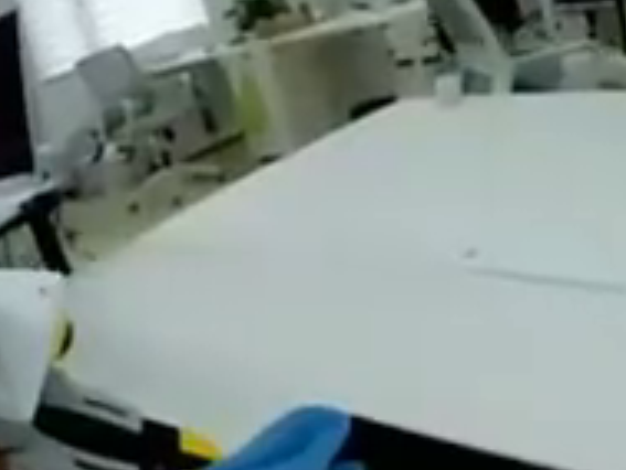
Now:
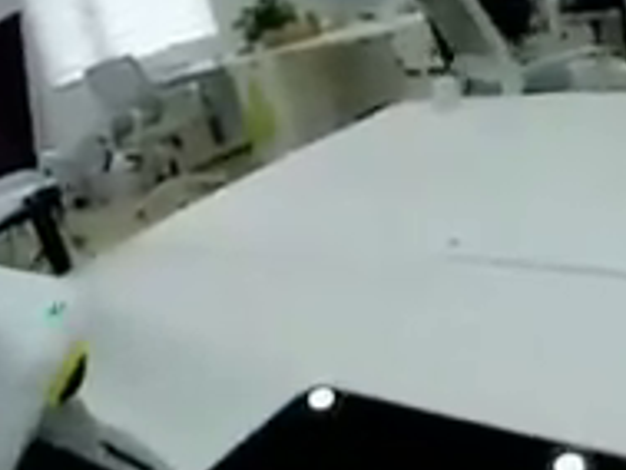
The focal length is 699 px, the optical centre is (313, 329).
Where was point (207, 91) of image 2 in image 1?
[198, 81]
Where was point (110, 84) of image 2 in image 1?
[101, 75]
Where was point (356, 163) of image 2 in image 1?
[358, 164]
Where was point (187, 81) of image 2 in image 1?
[178, 71]
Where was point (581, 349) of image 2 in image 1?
[603, 372]
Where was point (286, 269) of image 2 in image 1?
[293, 279]
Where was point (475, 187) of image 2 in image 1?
[483, 192]
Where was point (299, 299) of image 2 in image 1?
[309, 312]
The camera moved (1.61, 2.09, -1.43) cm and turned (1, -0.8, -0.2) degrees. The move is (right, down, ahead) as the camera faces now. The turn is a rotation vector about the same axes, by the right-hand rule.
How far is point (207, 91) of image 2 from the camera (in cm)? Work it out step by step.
In image 1: (198, 81)
Lens distortion: too large to triangulate
Depth: about 443.6 cm
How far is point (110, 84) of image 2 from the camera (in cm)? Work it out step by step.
In image 1: (101, 75)
Lens distortion: too large to triangulate
Depth: about 395.6 cm
